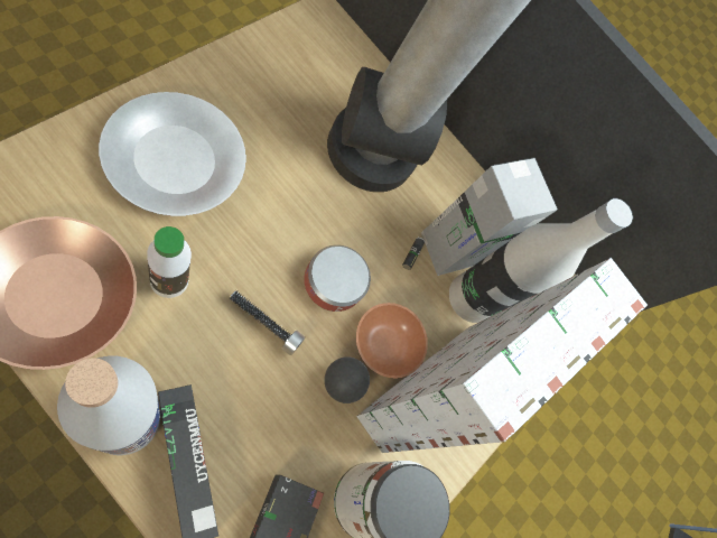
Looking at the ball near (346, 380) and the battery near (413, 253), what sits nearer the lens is the ball.
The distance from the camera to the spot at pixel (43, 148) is 70.7 centimeters.
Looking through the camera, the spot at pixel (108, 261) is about 67.4 centimeters away.
